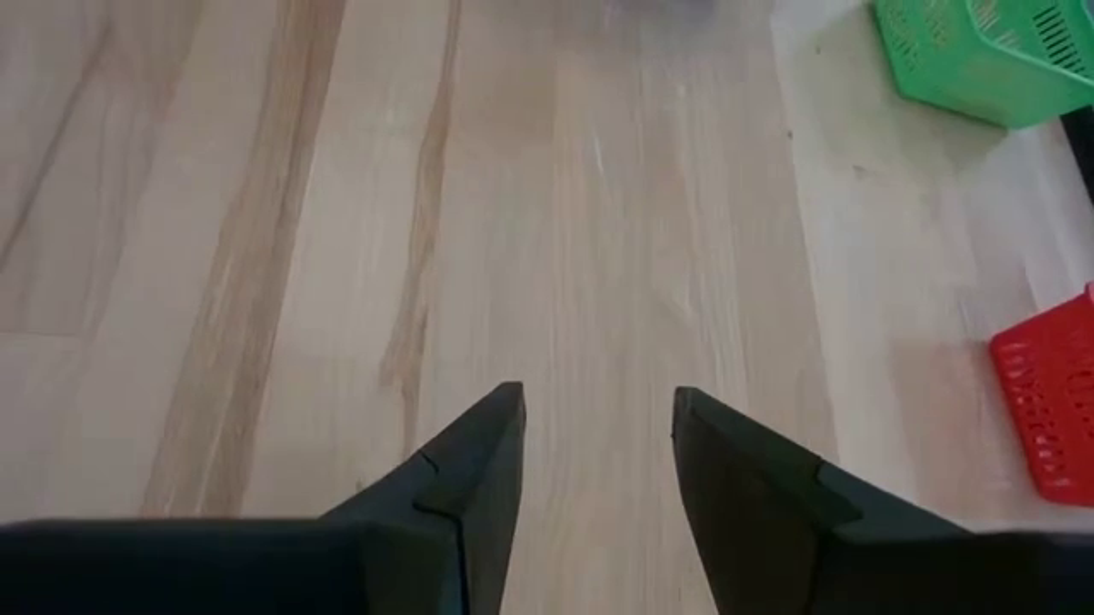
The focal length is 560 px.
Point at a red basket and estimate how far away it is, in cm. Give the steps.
Location: (1043, 351)
Endpoints: (1041, 315), (1041, 494)
Size in the image = 494 - 315 = 179 px
True size ≈ 9.3 cm
Depth = focal length * true size / size in the image = 560 * 9.3 / 179 = 29.1 cm
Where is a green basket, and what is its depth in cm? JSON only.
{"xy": [988, 57], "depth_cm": 32.2}
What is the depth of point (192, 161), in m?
0.184
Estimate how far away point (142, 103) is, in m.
0.184
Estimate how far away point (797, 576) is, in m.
0.063
